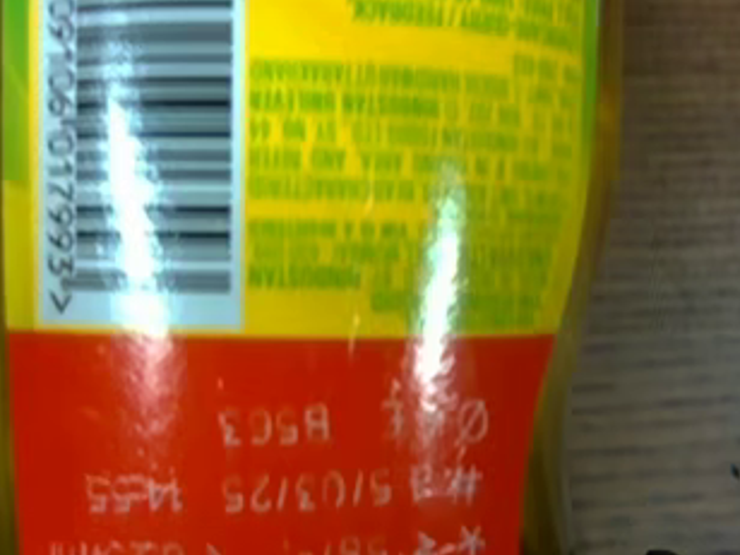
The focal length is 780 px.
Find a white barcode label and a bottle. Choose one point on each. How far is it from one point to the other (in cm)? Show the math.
White barcode label: at (140, 3), depth: about 5.4 cm
Bottle: at (275, 66), depth: about 5.4 cm
Offset across the image: about 1.0 cm
Depth offset = 5.4 - 5.4 = 0.0 cm
Straight-line distance = sqrt(offset across the image^2 + depth offset^2) = sqrt(1.0^2 + 0.0^2) = 1.0 cm
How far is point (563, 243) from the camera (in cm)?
6.3
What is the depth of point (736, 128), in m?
0.11
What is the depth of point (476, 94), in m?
0.06
